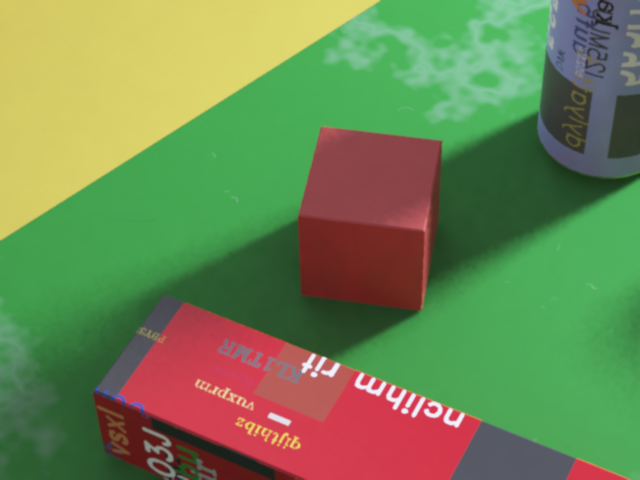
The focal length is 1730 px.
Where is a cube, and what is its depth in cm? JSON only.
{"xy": [369, 217], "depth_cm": 62.4}
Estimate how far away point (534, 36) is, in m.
0.752
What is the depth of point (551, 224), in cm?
68.1
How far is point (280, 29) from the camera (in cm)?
186.4
